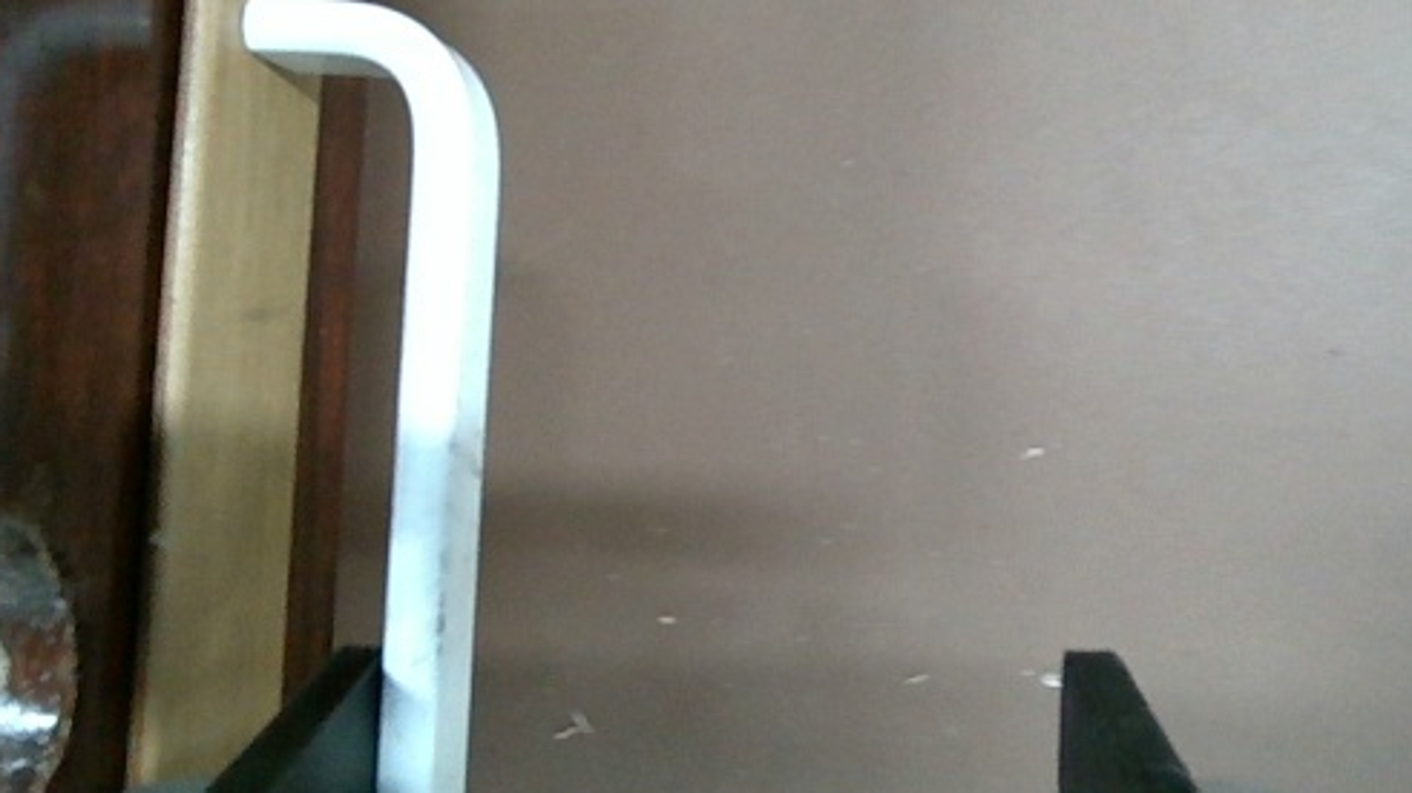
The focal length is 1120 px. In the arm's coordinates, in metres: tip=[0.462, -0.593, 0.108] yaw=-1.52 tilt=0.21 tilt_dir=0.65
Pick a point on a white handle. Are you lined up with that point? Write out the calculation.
White handle: pixel (297, 33)
Where the gripper would land: (819, 573)
Offset right in the picture: about -0.052 m
Offset up in the picture: about 0.096 m
Picture right, in the arm's axes = (cos(yaw), sin(yaw)) = (cos(-1.52), sin(-1.52)) = (0.051, -0.999)
Picture up, in the arm's axes = (-sin(yaw), cos(yaw)) = (0.999, 0.051)
Move = offset right * picture right + offset up * picture up = -0.052 * (0.051, -0.999) + 0.096 * (0.999, 0.051) = (0.093, 0.057) m
Target = tip + move = (0.462, -0.593) + (0.093, 0.057) = (0.555, -0.536) m
Distance to move = sqrt(0.093^2 + 0.057^2) = 0.109 m
Lined up (within 0.02 m)? 0.109 >= 0.02, so no
